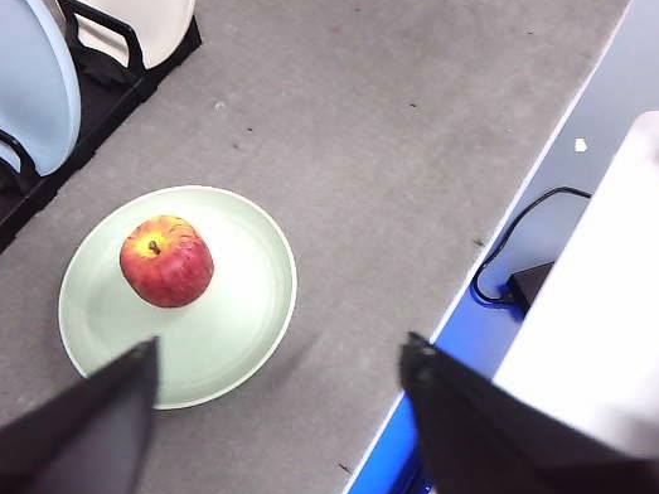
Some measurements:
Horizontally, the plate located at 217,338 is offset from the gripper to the left.
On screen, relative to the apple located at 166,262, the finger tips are lower.
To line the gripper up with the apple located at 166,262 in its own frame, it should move 9 cm to the left and 10 cm down.
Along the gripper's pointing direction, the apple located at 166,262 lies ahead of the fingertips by 30 cm.
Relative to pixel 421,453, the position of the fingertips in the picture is higher.
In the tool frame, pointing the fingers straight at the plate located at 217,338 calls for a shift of 5 cm to the left and 17 cm down.
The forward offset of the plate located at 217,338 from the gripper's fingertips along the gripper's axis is 30 cm.
